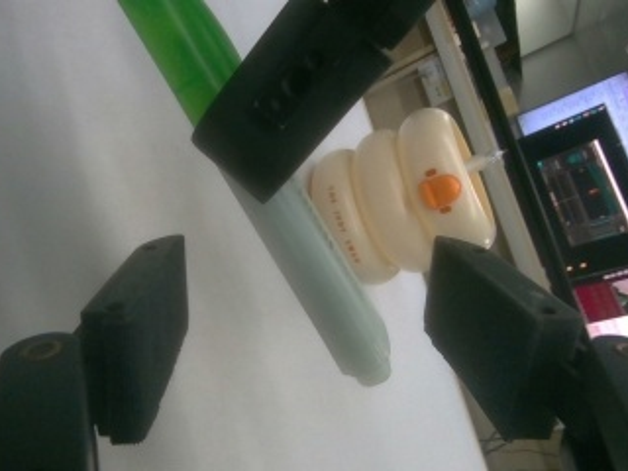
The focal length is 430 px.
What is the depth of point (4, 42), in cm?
14.2
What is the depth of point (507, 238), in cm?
145.6
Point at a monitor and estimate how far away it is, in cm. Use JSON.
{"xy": [599, 185], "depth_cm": 226.6}
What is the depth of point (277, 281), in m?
0.232
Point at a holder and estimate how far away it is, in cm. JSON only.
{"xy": [401, 197], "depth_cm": 25.3}
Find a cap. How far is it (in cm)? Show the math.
Position in the image: (328, 295)
Endpoints: (289, 286), (341, 254)
Apparent size = sqrt((341 - 289)**2 + (286 - 254)**2) = 61 px
Real size ~ 1.6 cm
Depth = focal length * real size / apparent size = 430 * 1.6 / 61 = 11.3 cm
